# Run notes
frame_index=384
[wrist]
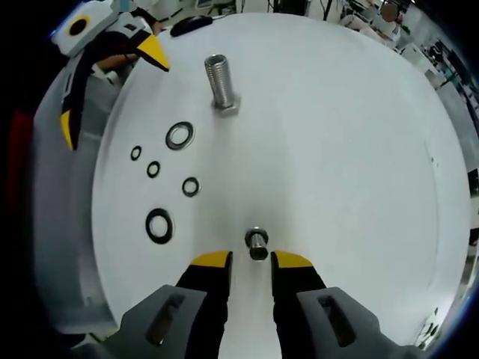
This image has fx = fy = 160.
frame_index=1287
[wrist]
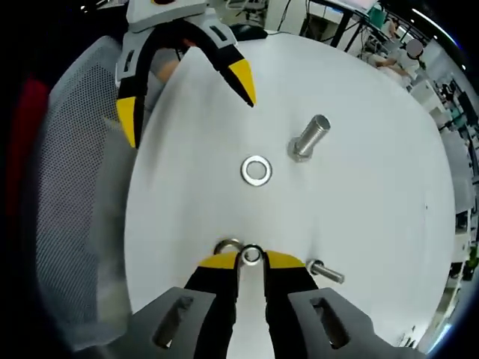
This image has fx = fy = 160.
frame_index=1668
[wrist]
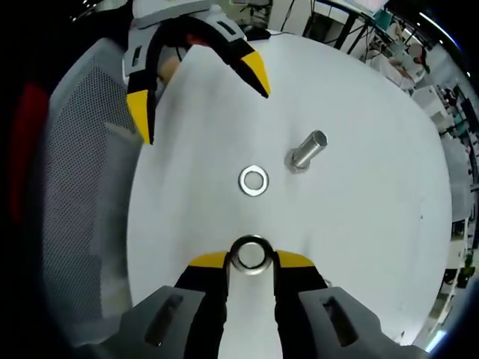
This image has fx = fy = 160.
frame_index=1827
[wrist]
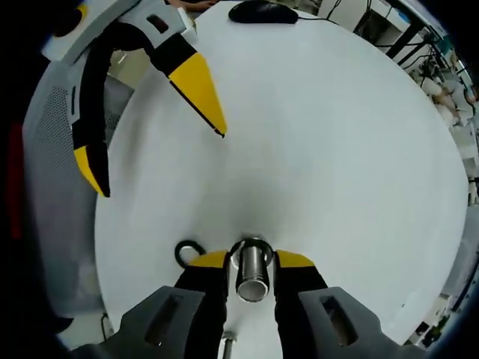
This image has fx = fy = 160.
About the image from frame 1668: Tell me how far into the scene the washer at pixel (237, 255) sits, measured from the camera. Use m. Estimated at 0.126 metres.
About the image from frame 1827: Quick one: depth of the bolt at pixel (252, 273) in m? That's 0.083 metres.
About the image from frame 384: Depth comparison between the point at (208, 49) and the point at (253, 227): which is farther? The point at (208, 49) lies farther out.
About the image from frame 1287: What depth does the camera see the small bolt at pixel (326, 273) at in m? The small bolt at pixel (326, 273) sits about 0.119 metres away.
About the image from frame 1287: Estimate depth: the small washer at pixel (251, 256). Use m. 0.127 metres, roughly.
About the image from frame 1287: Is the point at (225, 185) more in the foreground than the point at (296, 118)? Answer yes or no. yes
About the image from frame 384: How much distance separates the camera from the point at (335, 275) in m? About 0.117 metres.
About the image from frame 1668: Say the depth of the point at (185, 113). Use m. Estimated at 0.201 metres.
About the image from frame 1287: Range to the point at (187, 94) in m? Close to 0.204 metres.
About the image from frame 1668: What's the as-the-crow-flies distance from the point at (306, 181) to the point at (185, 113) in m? Roughly 0.190 metres in a straight line.
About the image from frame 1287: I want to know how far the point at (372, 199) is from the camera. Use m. Approximately 0.176 metres.
